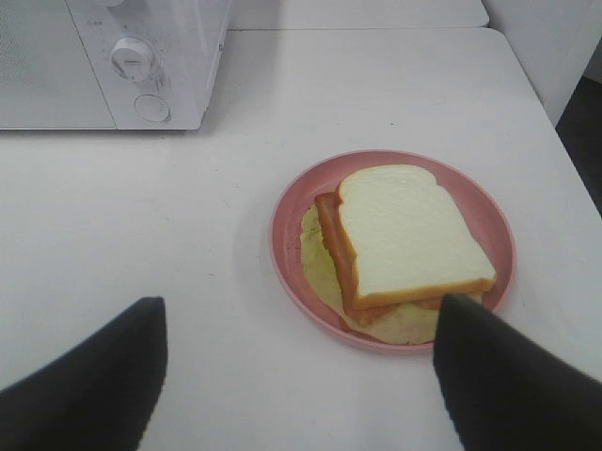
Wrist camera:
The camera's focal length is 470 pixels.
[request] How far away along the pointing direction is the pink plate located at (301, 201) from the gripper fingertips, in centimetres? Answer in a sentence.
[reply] The approach-axis offset between the TCP and the pink plate located at (301, 201) is 32.0 centimetres.
